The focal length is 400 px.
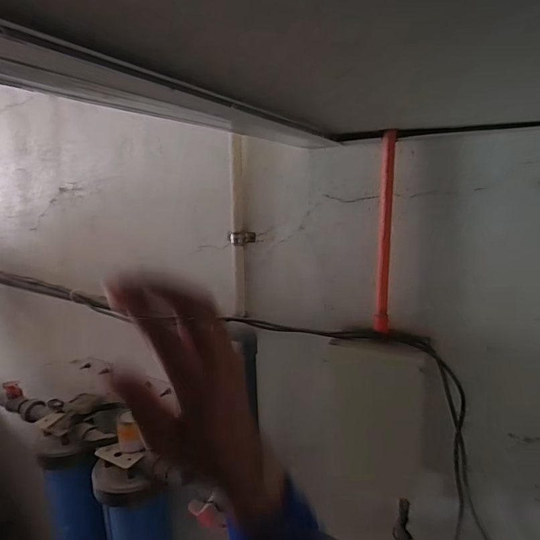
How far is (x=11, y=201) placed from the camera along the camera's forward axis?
1.26 m

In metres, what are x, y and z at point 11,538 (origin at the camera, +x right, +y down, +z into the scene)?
(-1.011, 1.050, 1.548)

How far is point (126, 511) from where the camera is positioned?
35.11 inches

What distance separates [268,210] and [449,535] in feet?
2.22

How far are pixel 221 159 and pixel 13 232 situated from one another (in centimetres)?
86.7

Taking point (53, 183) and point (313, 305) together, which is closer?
point (313, 305)

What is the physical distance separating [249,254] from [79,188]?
1.833 ft

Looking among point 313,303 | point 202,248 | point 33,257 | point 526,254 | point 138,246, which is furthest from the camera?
point 33,257

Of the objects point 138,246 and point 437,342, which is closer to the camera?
point 437,342

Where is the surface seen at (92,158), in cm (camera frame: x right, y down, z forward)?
(-46.8, -29.3, 104.3)

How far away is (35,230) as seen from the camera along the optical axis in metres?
1.24

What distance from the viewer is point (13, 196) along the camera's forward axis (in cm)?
125.9

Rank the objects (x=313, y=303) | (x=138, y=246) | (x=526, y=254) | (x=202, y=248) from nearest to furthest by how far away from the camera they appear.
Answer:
(x=526, y=254) < (x=313, y=303) < (x=202, y=248) < (x=138, y=246)

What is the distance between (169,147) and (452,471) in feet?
2.85

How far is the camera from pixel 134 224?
1.02 m

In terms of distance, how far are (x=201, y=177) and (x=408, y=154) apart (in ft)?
1.48

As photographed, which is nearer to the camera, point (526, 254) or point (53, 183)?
point (526, 254)

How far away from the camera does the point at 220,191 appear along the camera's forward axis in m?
0.84

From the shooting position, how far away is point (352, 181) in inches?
27.61

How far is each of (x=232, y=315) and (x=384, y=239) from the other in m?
0.37

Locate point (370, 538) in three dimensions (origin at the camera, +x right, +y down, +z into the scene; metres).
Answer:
(0.189, 0.508, 0.749)

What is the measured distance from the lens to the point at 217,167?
2.771 feet

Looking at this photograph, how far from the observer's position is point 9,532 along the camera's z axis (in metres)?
1.56
